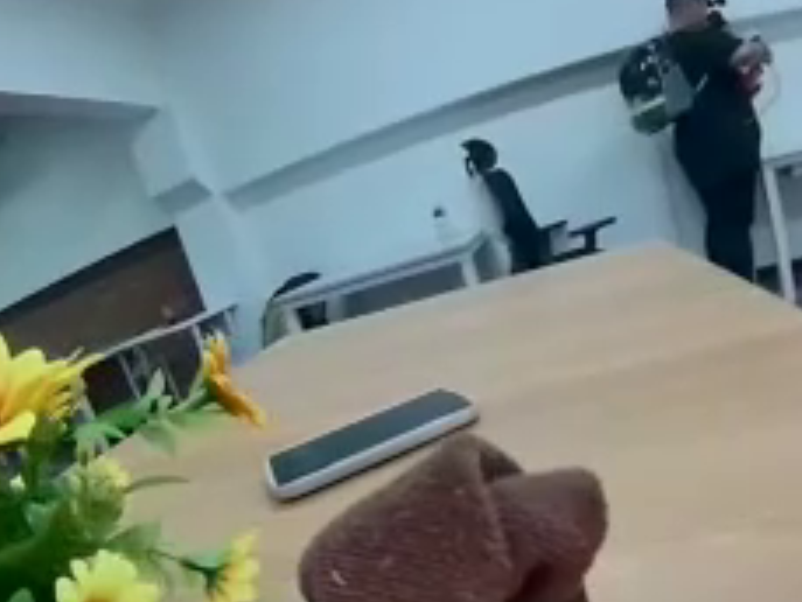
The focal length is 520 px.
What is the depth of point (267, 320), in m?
3.316
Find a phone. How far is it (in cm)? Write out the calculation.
Position in the image: (411, 425)
Edge pixels: (269, 482), (467, 403)
Apparent span = √((467 - 269)² + (482 - 403)²) = 213 px
True span ≈ 16.9 cm
Depth = focal length × true span / apparent span = 520 × 16.9 / 213 = 41.3 cm
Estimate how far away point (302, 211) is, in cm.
329.7
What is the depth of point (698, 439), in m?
0.278
